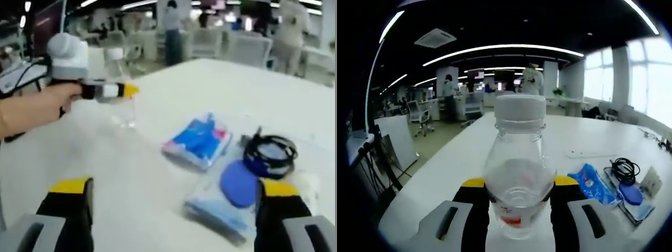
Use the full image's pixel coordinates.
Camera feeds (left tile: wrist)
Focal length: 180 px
[request] Estimate the distance between the camera and pixel (269,188).
[reply] 0.089m
[request] At what distance from the camera does the blue packet at (198,142) appear?
[reply] 0.339m
[request] Is pixel (82,86) located more distant from the camera compared to pixel (49,26)? (yes/no)
[reply] no
[request] Pixel (99,36) or pixel (154,206): which one is farther away from the camera?
[reply] pixel (99,36)
[request] Let me know how far beyond pixel (93,136) pixel (115,22) sits along the viewing direction.
[reply] 4.214m
[request] What's the straight distance from pixel (49,26) over to the blue packet at (198,142)?
[reply] 0.668m
[request] how far apart pixel (82,86) and pixel (93,136)
[reply] 0.173m
[request] Could you work out the distance between pixel (115,22) and pixel (269,188)?
[reply] 5.805m
